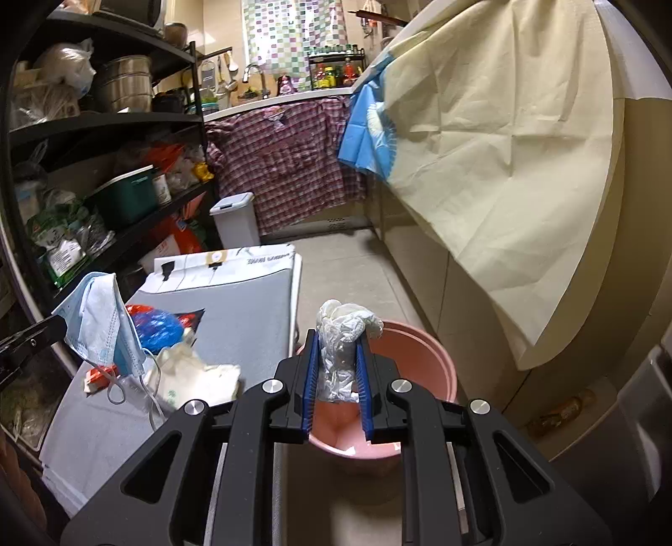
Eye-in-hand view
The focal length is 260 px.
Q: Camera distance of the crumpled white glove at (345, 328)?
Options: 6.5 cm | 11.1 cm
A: 11.1 cm
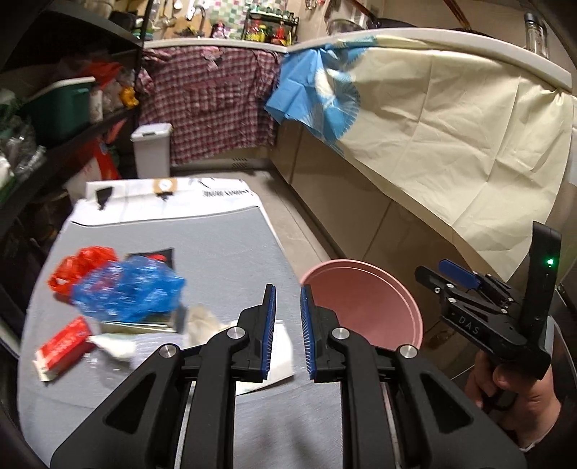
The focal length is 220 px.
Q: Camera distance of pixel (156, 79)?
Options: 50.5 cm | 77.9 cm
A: 77.9 cm
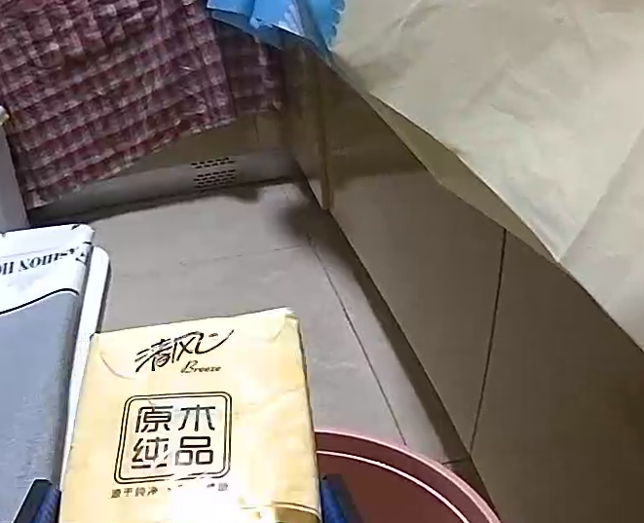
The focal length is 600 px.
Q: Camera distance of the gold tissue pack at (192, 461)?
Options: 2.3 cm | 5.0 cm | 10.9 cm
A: 10.9 cm
